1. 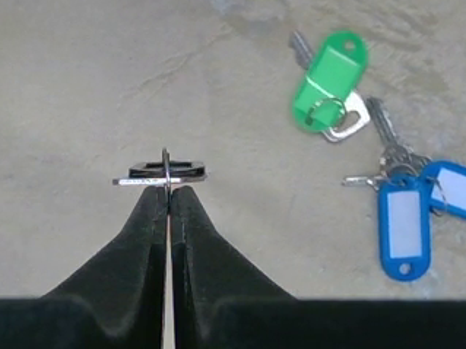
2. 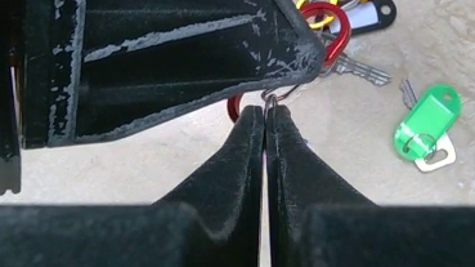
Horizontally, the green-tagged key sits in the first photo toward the right.
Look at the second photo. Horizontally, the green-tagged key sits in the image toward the right.
